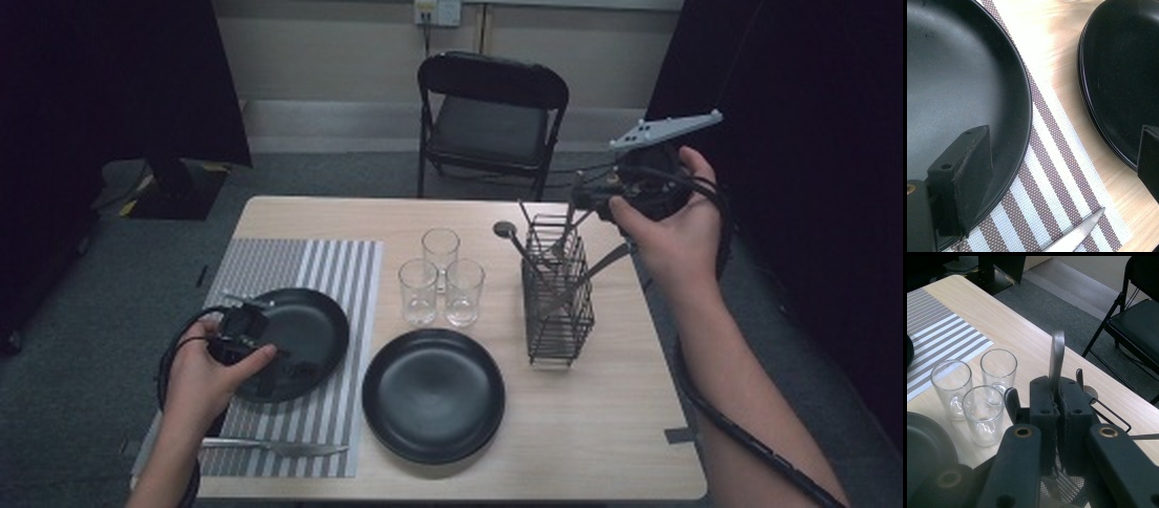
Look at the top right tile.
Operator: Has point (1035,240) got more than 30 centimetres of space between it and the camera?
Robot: No.
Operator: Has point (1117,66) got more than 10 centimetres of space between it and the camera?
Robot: Yes.
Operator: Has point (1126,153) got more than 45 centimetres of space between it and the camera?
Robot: No.
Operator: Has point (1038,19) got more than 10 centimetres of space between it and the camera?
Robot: Yes.
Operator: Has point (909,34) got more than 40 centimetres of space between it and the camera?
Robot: No.
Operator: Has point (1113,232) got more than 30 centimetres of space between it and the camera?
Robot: No.
